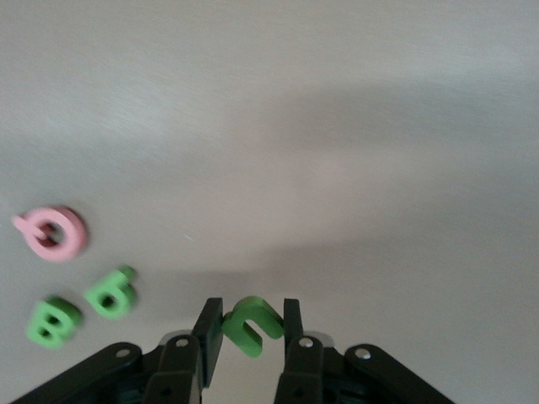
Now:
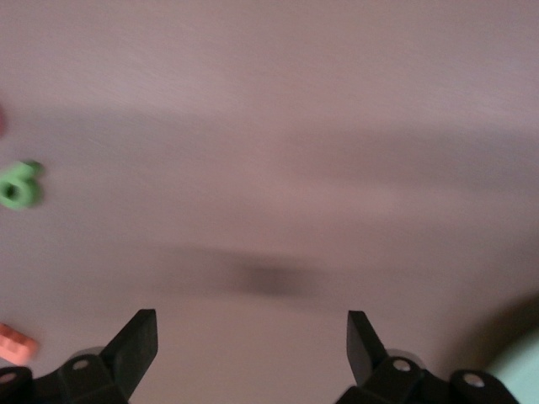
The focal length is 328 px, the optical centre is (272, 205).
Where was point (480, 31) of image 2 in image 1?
out of view
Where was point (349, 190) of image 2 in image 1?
[455, 239]
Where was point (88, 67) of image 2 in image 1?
[173, 166]
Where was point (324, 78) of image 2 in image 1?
[419, 138]
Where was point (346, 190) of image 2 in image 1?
[452, 240]
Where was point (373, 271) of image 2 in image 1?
[486, 310]
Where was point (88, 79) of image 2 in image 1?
[175, 177]
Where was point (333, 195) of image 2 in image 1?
[439, 247]
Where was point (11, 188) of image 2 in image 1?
[108, 297]
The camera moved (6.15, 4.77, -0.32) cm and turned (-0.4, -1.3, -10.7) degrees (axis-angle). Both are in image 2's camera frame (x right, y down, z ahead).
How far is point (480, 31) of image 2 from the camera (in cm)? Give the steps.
Same point in image 1: out of view, so can't triangulate
Estimated depth: about 16.6 cm
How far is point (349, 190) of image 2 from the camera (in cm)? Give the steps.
Same point in image 1: (455, 239)
Lens distortion: small
Without the rotation = (455, 239) rotated by (0.4, 1.3, 10.7) degrees = (455, 272)
Disparity in x = 455 - 349 = 106 px
Pixels from centre = 455 - 272 = 183 px
Depth = (focal length * move right - pixels from centre * move ahead) / disparity = (328 * 6.15 - 183 * (-0.32)) / 106 = (2017.2 - (-58.56)) / 106 = 2075.76 / 106 = 19.6 cm
